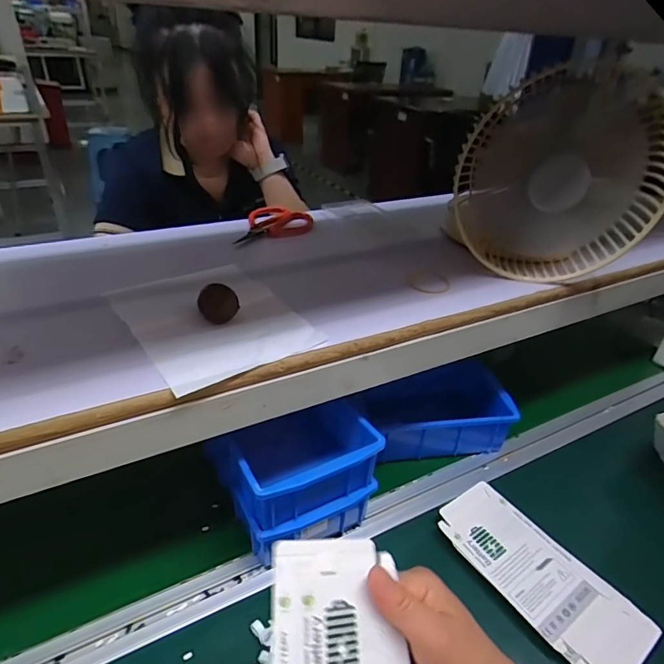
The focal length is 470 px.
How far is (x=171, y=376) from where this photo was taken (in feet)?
1.11

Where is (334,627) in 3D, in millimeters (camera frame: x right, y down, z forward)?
(1, 175, 269)

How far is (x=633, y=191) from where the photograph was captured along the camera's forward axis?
0.46 meters

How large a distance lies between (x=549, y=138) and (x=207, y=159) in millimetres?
665

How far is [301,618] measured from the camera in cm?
26.4

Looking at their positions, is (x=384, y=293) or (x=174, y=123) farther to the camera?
(x=174, y=123)

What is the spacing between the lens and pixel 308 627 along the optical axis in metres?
0.26

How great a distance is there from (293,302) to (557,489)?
47.7 cm

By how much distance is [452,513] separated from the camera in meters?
0.49

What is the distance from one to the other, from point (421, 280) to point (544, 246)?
15.7cm

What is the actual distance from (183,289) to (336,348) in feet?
0.54

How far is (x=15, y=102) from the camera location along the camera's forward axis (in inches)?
82.95

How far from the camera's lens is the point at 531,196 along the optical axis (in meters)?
0.47

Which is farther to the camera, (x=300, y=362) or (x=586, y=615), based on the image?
(x=586, y=615)

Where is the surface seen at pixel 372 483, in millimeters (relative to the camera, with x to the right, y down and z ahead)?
(41, 154, 469)

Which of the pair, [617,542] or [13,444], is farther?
[617,542]

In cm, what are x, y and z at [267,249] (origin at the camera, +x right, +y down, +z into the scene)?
(-7.2, -9.1, 54.0)

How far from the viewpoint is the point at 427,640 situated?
0.27 meters

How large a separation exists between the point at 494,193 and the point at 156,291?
0.35 meters

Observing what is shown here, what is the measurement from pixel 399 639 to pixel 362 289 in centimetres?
32.0

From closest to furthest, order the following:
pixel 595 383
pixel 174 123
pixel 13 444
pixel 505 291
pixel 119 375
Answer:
pixel 13 444
pixel 119 375
pixel 505 291
pixel 174 123
pixel 595 383

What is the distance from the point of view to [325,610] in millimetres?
271

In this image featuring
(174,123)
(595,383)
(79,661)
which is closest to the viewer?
(79,661)
